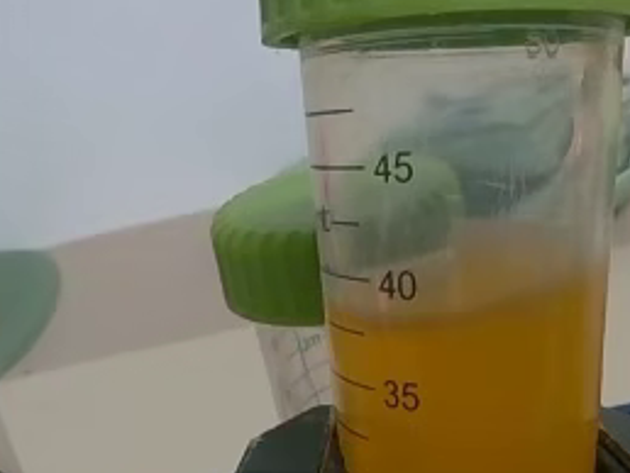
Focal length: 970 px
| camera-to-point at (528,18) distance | 74 millimetres. |
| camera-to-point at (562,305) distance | 79 millimetres. |
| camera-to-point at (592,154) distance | 80 millimetres. |
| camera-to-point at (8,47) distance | 552 millimetres. |
